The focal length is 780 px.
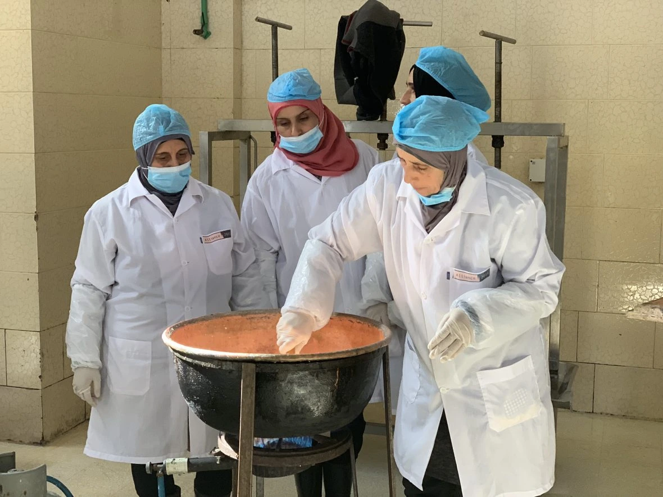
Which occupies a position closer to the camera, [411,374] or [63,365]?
[411,374]

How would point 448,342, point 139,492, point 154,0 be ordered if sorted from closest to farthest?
1. point 448,342
2. point 139,492
3. point 154,0

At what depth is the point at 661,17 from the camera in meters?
3.16

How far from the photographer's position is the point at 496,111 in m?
2.88

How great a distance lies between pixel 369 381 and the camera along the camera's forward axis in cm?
162

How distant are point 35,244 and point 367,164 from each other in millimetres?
1355

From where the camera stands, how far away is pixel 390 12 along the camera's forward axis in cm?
266

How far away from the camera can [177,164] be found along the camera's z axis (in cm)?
219

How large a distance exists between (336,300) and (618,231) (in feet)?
4.95

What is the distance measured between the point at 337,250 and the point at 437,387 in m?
0.41

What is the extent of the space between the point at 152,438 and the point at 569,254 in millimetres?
2029

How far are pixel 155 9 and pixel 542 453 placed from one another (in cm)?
272

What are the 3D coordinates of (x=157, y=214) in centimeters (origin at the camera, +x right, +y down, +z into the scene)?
(-49, -10, 219)

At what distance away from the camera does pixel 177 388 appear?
2.21 metres

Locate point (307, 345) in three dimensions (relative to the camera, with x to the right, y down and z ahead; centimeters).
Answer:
(-6, 24, 189)

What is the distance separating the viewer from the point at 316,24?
349 cm

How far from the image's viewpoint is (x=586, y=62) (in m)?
3.25

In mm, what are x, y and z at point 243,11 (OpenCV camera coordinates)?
(-404, -1088, 3588)

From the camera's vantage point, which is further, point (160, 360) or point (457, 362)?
point (160, 360)

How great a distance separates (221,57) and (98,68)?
0.57 metres

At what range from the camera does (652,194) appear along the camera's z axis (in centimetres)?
326

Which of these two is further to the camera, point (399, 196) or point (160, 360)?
point (160, 360)

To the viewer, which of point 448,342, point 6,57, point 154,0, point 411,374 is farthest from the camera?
point 154,0
